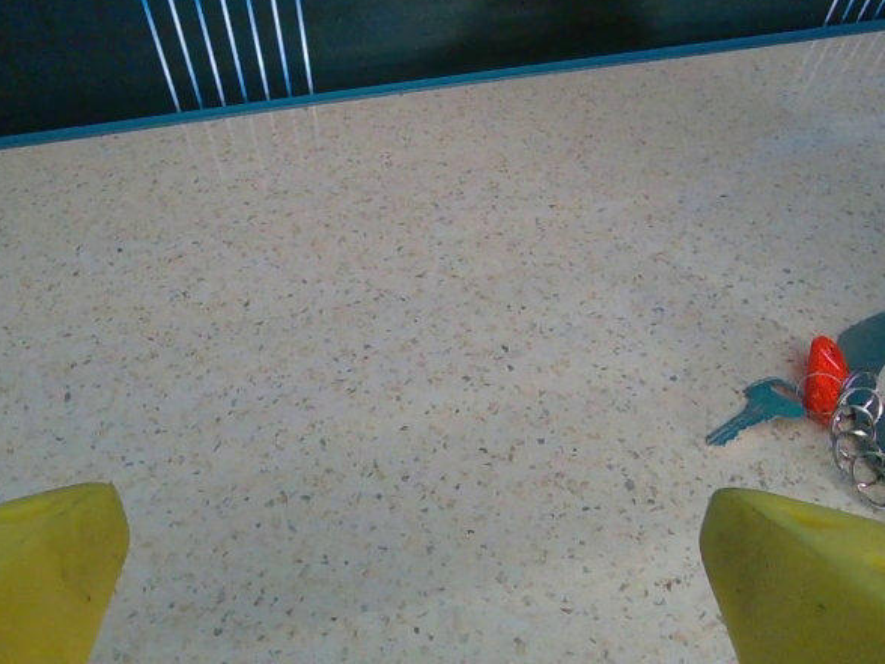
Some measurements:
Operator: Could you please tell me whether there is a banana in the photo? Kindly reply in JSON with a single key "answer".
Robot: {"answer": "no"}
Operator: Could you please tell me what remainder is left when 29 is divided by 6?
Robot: A remainder of 5
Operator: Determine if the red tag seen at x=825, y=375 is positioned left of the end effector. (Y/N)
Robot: N.
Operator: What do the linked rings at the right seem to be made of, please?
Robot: The linked rings seem to be made of shiny metal.
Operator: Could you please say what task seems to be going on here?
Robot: A gripper seems to be moving over a speckled surface, perhaps to pick up the keys.
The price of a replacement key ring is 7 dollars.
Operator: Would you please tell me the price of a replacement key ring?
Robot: A replacement key ring costs 7 dollars.
